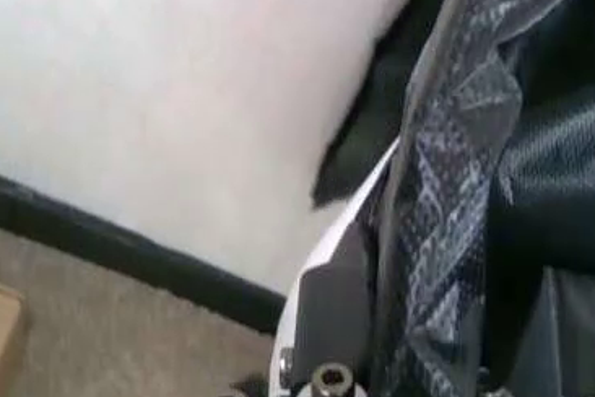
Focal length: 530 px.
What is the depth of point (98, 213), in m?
0.477
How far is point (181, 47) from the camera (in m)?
0.367
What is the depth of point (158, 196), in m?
0.456
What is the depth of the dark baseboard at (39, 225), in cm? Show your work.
Physical span ≈ 3.9 cm
Edges: (34, 240), (50, 199)
Apparent span = √((50 − 34)² + (240 − 199)²) = 44 px
Distance from the camera = focal length × physical span ÷ apparent span = 530 × 3.9 ÷ 44 = 47.0 cm
